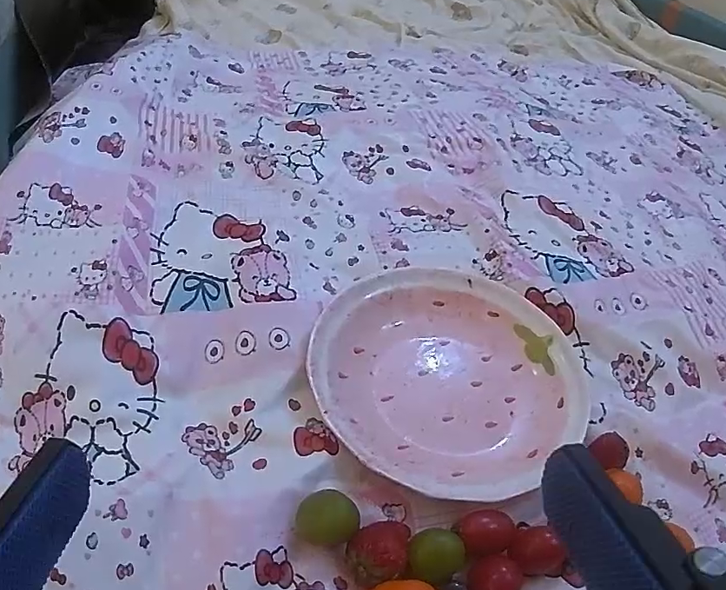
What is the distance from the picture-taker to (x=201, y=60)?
695 millimetres

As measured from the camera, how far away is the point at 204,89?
649 mm

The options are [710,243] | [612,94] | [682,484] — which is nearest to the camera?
[682,484]

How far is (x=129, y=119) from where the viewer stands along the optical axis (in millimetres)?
492

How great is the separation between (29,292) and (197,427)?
0.511ft

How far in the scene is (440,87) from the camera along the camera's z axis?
0.742 meters

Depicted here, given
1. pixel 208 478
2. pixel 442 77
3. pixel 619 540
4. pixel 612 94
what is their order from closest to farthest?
pixel 619 540 < pixel 208 478 < pixel 442 77 < pixel 612 94

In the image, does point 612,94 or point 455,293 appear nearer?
point 455,293

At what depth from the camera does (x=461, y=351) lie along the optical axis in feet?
1.320

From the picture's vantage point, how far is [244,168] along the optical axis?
513 millimetres

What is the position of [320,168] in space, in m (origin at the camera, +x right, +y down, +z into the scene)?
(-0.043, -0.132, 0.546)

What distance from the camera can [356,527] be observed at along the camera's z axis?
0.867 feet

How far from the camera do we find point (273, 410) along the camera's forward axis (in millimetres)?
326

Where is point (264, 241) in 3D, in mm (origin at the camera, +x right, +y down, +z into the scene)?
(-80, -43, 430)

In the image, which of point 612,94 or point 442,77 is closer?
point 442,77

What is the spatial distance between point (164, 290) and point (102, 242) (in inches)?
2.67

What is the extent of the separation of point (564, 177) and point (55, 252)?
0.535m

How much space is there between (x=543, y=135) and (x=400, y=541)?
0.564 m

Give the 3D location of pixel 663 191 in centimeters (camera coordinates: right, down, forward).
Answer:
(39.2, -13.2, 60.8)

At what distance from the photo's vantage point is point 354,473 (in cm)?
30.2

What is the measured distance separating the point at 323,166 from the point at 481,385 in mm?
292

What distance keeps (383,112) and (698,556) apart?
650 millimetres

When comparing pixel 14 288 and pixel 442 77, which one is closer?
pixel 14 288
